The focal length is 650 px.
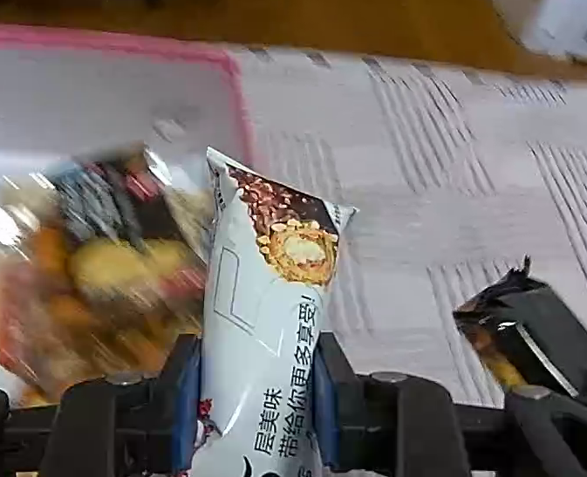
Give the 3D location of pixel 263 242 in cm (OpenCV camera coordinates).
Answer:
(-0.7, 0.1, 15.4)

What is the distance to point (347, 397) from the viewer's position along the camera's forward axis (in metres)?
0.113

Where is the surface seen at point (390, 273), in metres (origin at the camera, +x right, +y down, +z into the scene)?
(0.067, 0.024, 0.450)

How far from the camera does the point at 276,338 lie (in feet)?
0.466

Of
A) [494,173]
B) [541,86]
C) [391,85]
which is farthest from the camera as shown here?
[541,86]

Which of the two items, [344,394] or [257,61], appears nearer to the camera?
[344,394]

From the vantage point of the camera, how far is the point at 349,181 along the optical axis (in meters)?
0.497

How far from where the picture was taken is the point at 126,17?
1.262 metres

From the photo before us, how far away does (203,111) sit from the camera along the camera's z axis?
0.432 metres

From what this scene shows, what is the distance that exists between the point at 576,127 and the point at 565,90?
69 millimetres

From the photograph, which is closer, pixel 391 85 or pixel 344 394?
pixel 344 394

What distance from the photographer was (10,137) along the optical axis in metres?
0.421

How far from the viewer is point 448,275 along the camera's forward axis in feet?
1.507

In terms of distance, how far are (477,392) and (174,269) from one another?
0.227 meters

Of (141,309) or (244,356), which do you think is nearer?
(244,356)

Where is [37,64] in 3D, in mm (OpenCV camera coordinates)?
(-162, -110, 380)

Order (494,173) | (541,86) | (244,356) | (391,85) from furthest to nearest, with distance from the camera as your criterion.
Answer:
(541,86)
(391,85)
(494,173)
(244,356)

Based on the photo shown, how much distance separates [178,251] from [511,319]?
0.166 metres

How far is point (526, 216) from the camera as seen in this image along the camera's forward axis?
0.508 meters

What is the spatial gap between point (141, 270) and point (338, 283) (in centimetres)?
18.1

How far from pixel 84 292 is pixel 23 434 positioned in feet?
0.647

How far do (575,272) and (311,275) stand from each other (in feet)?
1.298

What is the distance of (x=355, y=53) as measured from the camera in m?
1.357
